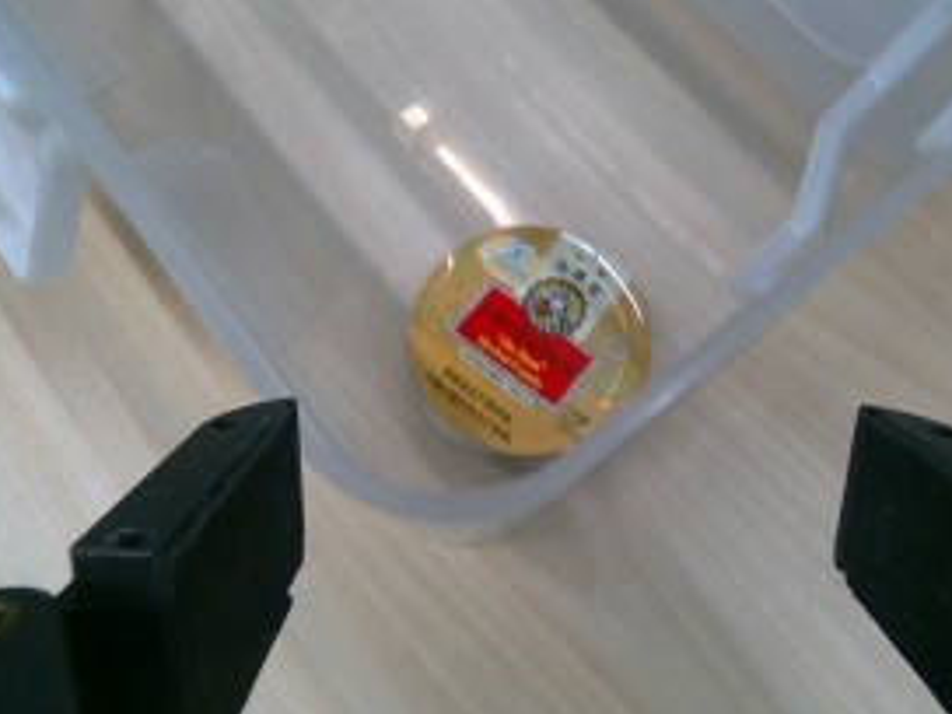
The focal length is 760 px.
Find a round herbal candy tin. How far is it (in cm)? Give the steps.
Position in the image: (530, 337)
Edge pixels: (430, 414), (613, 267)
Apparent size = sqrt((613 - 430)**2 + (414 - 267)**2) = 235 px
True size ~ 6.8 cm
Depth = focal length * true size / apparent size = 760 * 6.8 / 235 = 22.0 cm
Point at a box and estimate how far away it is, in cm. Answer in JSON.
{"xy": [320, 117], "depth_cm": 26.9}
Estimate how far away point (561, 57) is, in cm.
27.8
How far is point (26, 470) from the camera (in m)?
0.230
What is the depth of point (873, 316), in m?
0.252
